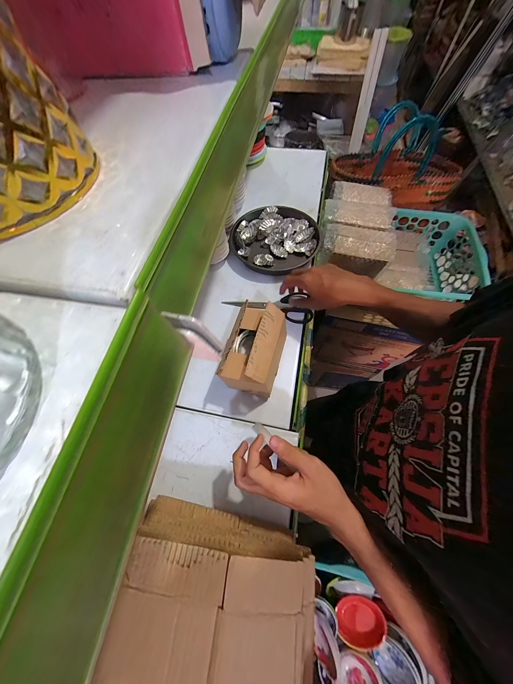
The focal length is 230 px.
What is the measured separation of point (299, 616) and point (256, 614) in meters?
0.048

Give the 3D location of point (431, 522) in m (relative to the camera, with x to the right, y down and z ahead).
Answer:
(0.165, 0.169, 0.229)

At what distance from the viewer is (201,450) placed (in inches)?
15.78

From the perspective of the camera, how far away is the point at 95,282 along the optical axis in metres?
0.099

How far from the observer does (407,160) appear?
82.4 cm

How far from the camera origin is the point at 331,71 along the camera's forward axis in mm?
1495

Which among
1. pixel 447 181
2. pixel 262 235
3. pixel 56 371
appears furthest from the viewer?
pixel 447 181

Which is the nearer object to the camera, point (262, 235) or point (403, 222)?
point (262, 235)

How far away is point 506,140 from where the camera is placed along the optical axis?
5.062 feet

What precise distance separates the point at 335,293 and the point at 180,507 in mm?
404

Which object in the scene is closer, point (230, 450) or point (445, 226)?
point (230, 450)

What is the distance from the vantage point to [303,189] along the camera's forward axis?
71.3 centimetres

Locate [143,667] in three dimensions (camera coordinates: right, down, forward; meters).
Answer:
(-0.107, 0.305, 0.229)

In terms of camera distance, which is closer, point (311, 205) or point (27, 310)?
point (27, 310)

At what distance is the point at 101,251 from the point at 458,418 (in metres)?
0.313

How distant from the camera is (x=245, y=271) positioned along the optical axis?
0.556m

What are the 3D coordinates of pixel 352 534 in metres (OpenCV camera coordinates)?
(0.104, 0.210, 0.266)

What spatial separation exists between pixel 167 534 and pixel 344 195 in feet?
2.665

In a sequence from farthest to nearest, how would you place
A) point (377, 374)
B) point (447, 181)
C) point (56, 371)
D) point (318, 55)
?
point (318, 55)
point (377, 374)
point (447, 181)
point (56, 371)

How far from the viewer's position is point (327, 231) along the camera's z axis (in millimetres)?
561

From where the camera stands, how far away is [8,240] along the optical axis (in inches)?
4.50

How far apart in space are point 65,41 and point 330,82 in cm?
216.3

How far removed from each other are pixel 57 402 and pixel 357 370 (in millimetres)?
1163
